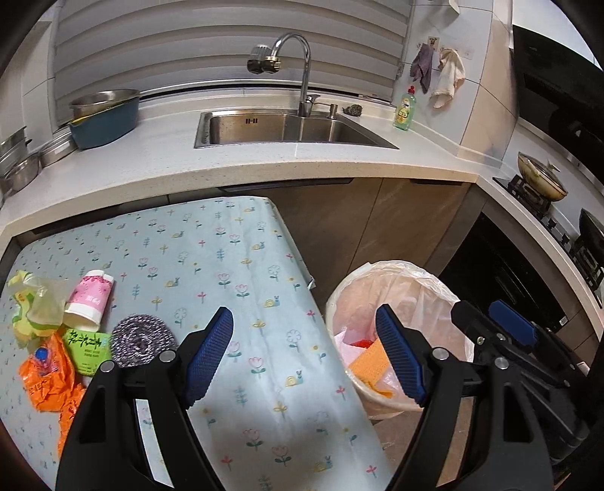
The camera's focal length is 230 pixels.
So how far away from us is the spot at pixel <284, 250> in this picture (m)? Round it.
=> About 0.34 metres from the camera.
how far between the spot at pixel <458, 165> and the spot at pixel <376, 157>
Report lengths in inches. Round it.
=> Just about 17 inches.
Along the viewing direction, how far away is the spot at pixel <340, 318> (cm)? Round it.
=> Somewhere near 41 centimetres.
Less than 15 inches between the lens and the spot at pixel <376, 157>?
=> no
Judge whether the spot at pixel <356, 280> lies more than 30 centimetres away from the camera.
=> yes
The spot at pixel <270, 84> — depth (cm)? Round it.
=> The depth is 81 centimetres.
